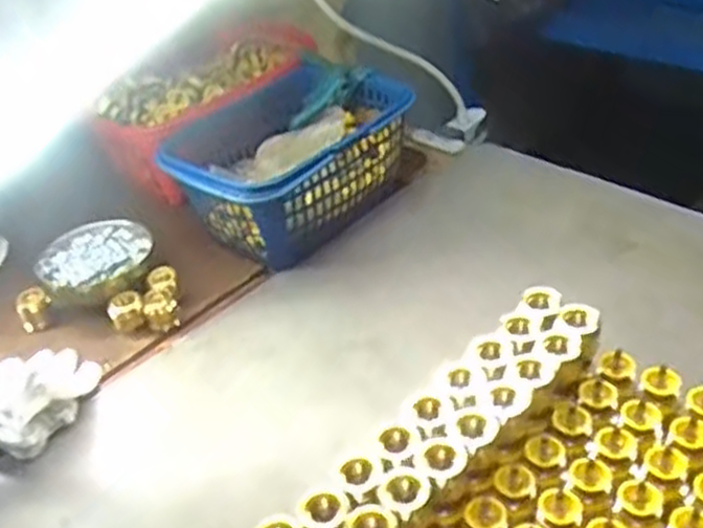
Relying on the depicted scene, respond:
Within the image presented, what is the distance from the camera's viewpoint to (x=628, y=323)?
2.104 feet

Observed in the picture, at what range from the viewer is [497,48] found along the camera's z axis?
1390 millimetres

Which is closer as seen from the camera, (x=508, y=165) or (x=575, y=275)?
(x=575, y=275)

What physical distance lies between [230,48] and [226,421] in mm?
513

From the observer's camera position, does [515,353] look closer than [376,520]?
No

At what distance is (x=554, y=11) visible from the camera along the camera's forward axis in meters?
1.337

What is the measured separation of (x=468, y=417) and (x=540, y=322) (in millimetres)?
107

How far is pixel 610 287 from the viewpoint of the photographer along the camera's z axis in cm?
68.5

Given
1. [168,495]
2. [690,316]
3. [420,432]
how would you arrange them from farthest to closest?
[690,316], [168,495], [420,432]

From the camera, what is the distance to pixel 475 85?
4.729 feet

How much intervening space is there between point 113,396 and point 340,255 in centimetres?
23.5

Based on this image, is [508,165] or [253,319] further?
[508,165]

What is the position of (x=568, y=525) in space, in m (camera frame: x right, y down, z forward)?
(0.132, 0.158, 0.482)

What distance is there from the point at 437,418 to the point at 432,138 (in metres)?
0.483

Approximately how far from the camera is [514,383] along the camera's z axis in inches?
20.88

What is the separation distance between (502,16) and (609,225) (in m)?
0.685

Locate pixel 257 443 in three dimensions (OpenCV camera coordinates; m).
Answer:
(-0.073, 0.139, 0.614)

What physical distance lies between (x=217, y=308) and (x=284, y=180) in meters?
0.140

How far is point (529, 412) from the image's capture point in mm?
523

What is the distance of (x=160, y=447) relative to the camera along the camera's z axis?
0.614 m

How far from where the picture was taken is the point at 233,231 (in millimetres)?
806

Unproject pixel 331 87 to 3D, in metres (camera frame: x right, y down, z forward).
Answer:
(-0.022, -0.193, 0.869)

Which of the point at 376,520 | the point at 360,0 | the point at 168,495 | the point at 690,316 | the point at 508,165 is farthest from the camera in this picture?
the point at 360,0
